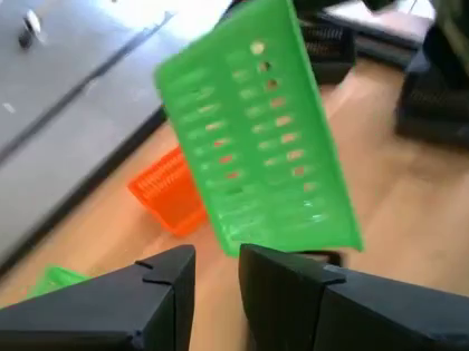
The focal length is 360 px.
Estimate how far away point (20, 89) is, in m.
2.165
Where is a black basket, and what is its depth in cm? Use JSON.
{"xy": [465, 118], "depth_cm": 53.7}
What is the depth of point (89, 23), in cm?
241.6
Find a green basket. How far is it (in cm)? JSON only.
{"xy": [237, 87], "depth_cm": 14.5}
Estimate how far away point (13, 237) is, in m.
1.635
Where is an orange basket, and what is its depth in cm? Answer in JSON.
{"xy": [162, 187], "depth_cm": 59.2}
